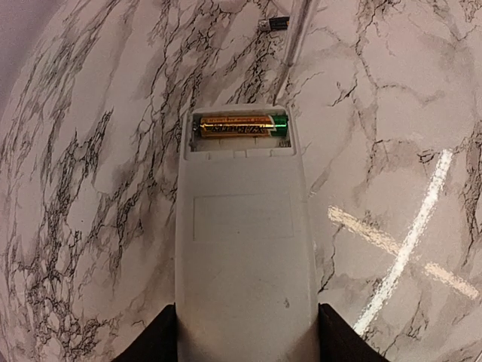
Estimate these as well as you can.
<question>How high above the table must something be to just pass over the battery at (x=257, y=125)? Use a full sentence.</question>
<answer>Measured up from the table, the highest point of the battery at (x=257, y=125) is at 0.059 metres.</answer>
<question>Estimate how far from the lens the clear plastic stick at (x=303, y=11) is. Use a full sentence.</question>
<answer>The clear plastic stick at (x=303, y=11) has a depth from the camera of 0.172 metres.</answer>
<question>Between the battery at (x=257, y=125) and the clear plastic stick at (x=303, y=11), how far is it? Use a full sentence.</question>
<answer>The segment joining the clear plastic stick at (x=303, y=11) and the battery at (x=257, y=125) has a length of 0.134 metres.</answer>
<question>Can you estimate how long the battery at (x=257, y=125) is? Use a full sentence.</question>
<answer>In the real world, the longest dimension of the battery at (x=257, y=125) is about 0.042 metres.</answer>
